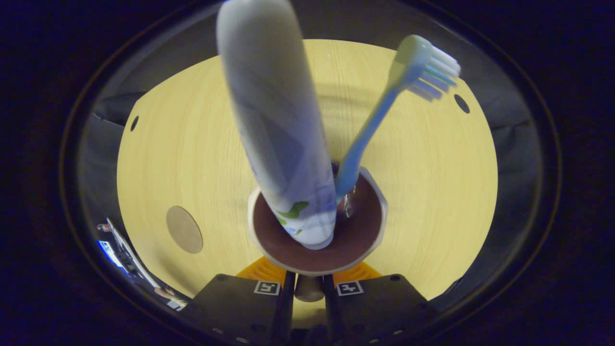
Operator: Guess how far the spot at pixel (412, 111) is from the lens. Use a full sentence.
Robot: The spot at pixel (412, 111) appears at a camera distance of 17.7cm.
Operator: Nearer to camera: the spot at pixel (273, 288), or the round tan coaster near (184, 229)? Use a full sentence.
Robot: From the camera's viewpoint, the closer of the spot at pixel (273, 288) and the round tan coaster near (184, 229) is the spot at pixel (273, 288).
Operator: Could you check which is nearer to the camera, the spot at pixel (267, 276) or the spot at pixel (422, 249)? Use a full sentence.
Robot: Comparing the spot at pixel (267, 276) with the spot at pixel (422, 249), the nearer to the camera is the spot at pixel (267, 276).
Operator: Along the viewing direction, how far away is the spot at pixel (436, 159)? Use a full sentence.
Robot: The distance between the lens and the spot at pixel (436, 159) is 17.4cm.
Operator: So how far away from us is the spot at pixel (205, 127) in this picture? Use a full sentence.
Robot: From the lens, the spot at pixel (205, 127) is about 18.8cm away.
Operator: the depth at the spot at pixel (354, 80)? Use a full sentence.
Robot: The range from the camera to the spot at pixel (354, 80) is 18.2cm.
